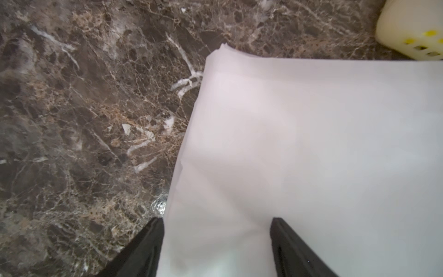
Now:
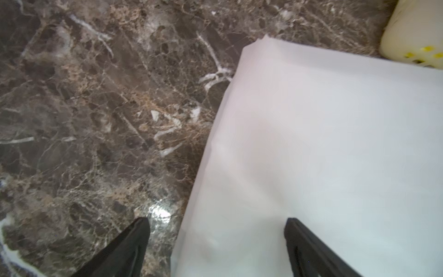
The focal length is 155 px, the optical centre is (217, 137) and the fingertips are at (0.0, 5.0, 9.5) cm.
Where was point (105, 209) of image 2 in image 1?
[82, 230]
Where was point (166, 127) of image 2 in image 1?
[139, 140]
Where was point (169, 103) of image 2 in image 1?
[140, 114]
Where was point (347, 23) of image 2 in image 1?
[336, 8]
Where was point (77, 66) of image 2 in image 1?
[43, 81]
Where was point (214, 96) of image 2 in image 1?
[188, 103]
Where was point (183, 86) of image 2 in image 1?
[155, 95]
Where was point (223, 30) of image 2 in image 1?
[195, 28]
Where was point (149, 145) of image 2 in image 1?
[122, 161]
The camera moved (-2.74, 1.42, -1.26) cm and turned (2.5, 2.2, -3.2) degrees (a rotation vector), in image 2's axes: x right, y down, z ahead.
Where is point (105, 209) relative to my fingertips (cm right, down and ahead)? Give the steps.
Match in image 1: (82, 230)
Lens distortion: small
Corrected for the turn = (82, 230) rotated by (-2.5, -2.2, 3.2) degrees = (62, 235)
Shift in x = 62 − 105 = -43 px
Pixels from centre = 62 − 217 = -155 px
Depth = (focal length × move right − pixels from centre × move ahead) / shift = (155 × (-2.74) − (-155) × (-1.26)) / (-43) = (-424.7 − 195.3) / (-43) = -620 / (-43) = 14.4 cm
Right of the camera ≈ -10.4 cm
Down from the camera ≈ 6.2 cm
Offset = (right, down, depth) − fingertips = (-10.4, 6.2, 14.4) − (0.0, 5.0, 9.5) = (-10.4, 1.2, 4.9) cm
Would the fingertips close on that exact spot? no
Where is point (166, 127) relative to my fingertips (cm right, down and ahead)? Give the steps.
Match in image 1: (139, 140)
Lens distortion: small
Corrected for the turn = (139, 140) rotated by (-2.5, -2.2, 3.2) degrees = (131, 142)
Shift in x = 131 − 166 = -35 px
Pixels from centre = 131 − 217 = -86 px
Depth = (focal length × move right − pixels from centre × move ahead) / shift = (155 × (-2.74) − (-86) × (-1.26)) / (-35) = (-424.7 − 108.36) / (-35) = -533.06 / (-35) = 15.2 cm
Right of the camera = (x − centre x) × depth / focal length = (166 − 217) × 15.2 / 155 = -5.0 cm
Down from the camera = (y − centre y) × depth / focal length = (127 − 137) × 15.2 / 155 = -1.0 cm
Offset = (right, down, depth) − fingertips = (-5.0, -1.0, 15.2) − (0.0, 5.0, 9.5) = (-5.0, -6.0, 5.7) cm
Would the fingertips close on that exact spot? no
